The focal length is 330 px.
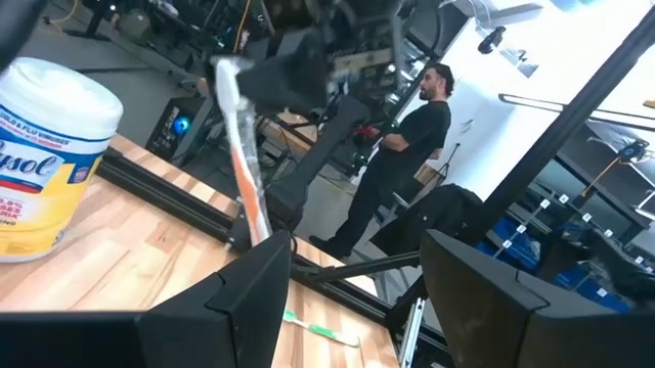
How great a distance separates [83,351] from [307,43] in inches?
9.93

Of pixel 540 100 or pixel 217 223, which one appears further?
pixel 540 100

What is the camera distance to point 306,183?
642 mm

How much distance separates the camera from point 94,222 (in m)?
0.504

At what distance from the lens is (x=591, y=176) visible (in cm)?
487.3

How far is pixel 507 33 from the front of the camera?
4026 millimetres

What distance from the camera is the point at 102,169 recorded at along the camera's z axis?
599 mm

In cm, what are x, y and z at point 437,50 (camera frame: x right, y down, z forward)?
(147.8, -187.2, 451.6)

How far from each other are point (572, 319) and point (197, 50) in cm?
491.9

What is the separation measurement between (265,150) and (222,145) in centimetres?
39.7

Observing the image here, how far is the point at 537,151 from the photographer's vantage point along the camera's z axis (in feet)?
2.084

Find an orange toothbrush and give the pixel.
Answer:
(244,174)

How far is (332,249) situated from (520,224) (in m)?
3.256

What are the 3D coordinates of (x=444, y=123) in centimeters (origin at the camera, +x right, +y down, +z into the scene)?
(73.4, -40.9, 211.1)

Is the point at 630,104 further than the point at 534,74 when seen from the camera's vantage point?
No

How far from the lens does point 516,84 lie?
4221 millimetres

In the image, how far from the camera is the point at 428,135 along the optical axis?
2.137 meters

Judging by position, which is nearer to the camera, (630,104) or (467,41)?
(630,104)
